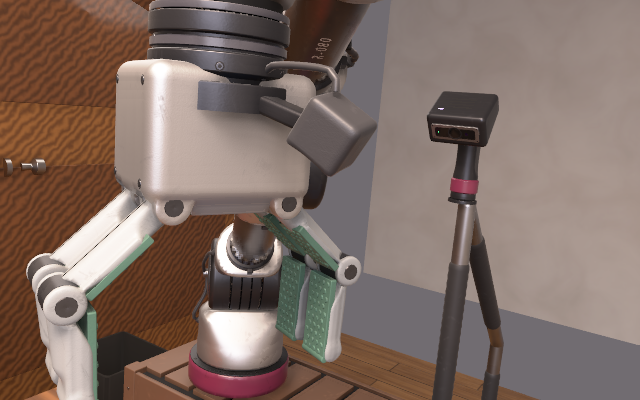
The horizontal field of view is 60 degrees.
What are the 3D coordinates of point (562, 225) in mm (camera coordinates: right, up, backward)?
(1678, -176, -3841)

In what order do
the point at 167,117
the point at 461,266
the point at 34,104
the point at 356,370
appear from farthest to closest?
the point at 356,370 → the point at 34,104 → the point at 461,266 → the point at 167,117

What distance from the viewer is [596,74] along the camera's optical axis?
11.952 ft

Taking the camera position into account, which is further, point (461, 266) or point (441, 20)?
point (441, 20)

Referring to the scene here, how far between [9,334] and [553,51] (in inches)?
140.41

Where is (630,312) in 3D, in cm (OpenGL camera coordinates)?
(204.5, -74.1, -365.7)

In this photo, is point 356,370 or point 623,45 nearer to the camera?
point 356,370

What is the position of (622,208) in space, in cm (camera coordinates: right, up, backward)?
(197.7, -5.6, -362.9)

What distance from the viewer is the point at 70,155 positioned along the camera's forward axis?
7.089 ft

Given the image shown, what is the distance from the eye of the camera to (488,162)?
4084mm

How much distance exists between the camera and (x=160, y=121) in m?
0.220

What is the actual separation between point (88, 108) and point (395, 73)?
2.779m

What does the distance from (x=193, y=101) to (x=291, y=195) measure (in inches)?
2.55

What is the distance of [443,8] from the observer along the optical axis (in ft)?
13.674

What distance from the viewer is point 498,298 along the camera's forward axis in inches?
162.71

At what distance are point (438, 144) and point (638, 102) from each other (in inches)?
53.40

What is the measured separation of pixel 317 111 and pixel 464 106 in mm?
752

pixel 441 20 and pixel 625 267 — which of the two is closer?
pixel 625 267

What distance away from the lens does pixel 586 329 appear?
381.5 centimetres

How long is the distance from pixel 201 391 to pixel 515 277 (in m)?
3.511

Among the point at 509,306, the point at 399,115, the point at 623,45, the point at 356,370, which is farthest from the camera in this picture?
the point at 399,115

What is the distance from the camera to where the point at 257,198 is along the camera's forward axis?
25.3 cm

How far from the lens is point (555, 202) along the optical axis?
385.3 cm
